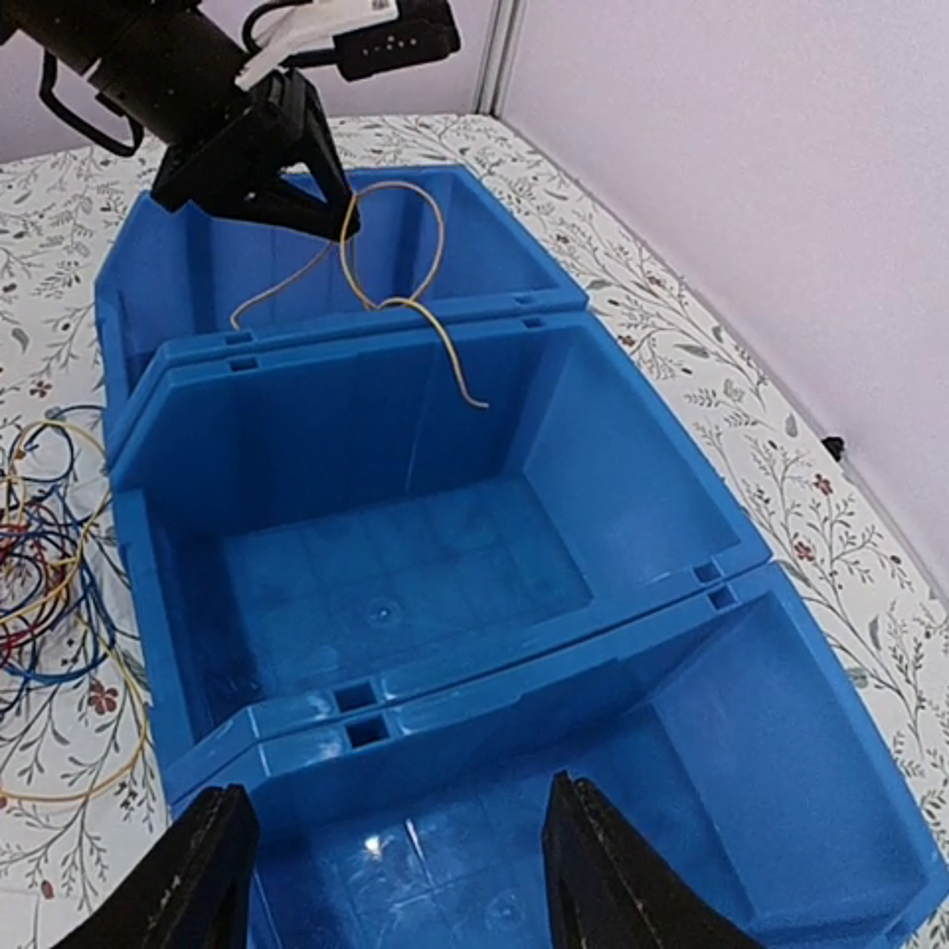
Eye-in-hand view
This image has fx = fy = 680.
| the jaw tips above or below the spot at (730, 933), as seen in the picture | above |
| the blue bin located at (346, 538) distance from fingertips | 25.4 centimetres |
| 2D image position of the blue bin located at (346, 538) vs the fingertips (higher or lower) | higher |
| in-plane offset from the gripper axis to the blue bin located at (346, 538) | left: 2.0 centimetres and down: 9.2 centimetres |
